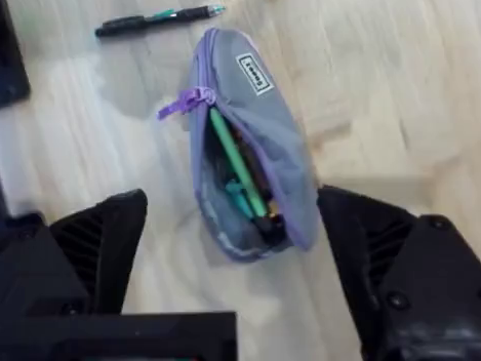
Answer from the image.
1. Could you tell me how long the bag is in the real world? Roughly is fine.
Approx. 20 cm.
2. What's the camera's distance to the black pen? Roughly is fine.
Approx. 40 cm.
